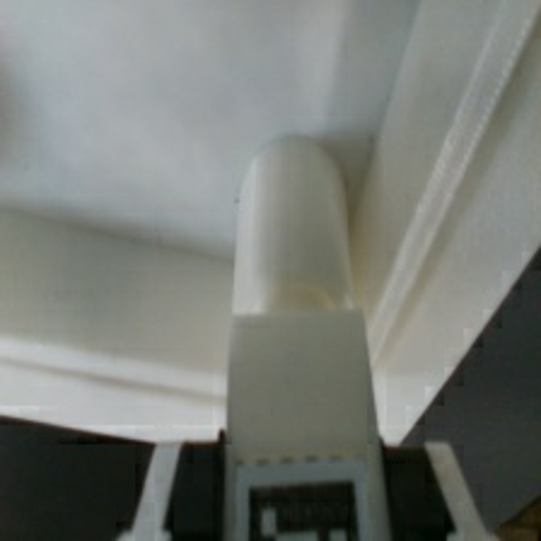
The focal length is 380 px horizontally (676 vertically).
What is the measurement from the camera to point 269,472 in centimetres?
6.4

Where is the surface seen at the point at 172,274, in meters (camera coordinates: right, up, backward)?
(-0.031, -0.001, -0.116)

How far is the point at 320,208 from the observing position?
0.312 feet

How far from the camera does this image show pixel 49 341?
102 millimetres

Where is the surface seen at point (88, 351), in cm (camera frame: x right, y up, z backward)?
(-5.0, -1.3, -10.3)

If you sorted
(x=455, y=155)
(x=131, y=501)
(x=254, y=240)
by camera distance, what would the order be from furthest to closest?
(x=131, y=501) > (x=254, y=240) > (x=455, y=155)

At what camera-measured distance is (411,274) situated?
0.300ft

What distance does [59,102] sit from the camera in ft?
0.32

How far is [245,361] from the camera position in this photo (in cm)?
7.0

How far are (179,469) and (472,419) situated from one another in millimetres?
164

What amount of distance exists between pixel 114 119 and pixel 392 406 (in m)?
0.09

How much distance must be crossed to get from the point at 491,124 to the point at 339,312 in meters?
0.03

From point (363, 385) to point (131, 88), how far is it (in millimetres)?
69

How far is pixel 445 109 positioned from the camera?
0.08 m

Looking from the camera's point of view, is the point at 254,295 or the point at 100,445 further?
the point at 100,445

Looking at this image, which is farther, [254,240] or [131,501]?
[131,501]

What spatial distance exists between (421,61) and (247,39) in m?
0.04

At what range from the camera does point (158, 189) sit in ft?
0.36

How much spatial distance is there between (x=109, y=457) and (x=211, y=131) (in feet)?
0.50

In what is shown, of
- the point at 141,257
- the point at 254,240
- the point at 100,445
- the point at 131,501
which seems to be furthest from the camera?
the point at 131,501

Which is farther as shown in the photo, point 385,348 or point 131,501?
point 131,501

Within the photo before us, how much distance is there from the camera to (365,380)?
0.07 m

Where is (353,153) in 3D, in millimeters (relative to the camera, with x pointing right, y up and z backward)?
(22, 18, -105)
